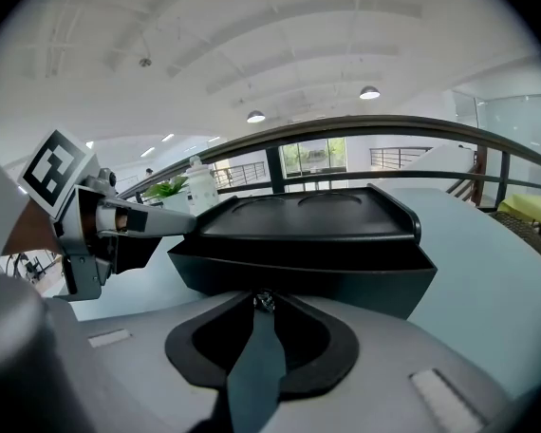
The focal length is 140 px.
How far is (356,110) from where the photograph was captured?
4380 mm

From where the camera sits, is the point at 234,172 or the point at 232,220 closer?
the point at 232,220

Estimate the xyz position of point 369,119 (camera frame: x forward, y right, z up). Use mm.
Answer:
(434, 387, 375)

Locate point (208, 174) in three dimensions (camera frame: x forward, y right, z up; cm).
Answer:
(39.5, -18.4, 12.6)

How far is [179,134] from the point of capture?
315.0 centimetres

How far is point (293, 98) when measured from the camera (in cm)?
454.6

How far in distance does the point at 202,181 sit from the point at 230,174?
499.3cm

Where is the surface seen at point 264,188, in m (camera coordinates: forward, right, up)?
(0.723, -0.031, 0.143)

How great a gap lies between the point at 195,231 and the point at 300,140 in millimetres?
567

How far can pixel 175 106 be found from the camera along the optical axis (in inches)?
102.74

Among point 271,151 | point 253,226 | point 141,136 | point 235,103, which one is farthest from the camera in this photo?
point 235,103

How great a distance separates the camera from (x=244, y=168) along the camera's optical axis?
5.19m

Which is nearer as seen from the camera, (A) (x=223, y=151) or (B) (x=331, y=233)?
(B) (x=331, y=233)

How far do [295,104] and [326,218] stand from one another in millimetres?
6526

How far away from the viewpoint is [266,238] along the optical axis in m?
0.13

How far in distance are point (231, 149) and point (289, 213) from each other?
62.6 centimetres

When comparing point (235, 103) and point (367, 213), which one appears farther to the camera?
point (235, 103)

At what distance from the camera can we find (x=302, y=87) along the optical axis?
385.3cm

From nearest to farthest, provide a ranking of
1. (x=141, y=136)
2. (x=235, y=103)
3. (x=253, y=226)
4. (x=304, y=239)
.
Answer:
1. (x=304, y=239)
2. (x=253, y=226)
3. (x=141, y=136)
4. (x=235, y=103)

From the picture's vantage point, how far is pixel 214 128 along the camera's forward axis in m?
3.95

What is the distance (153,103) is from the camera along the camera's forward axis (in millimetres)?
2118

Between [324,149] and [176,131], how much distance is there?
5.66 meters

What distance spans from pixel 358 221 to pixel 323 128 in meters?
0.53
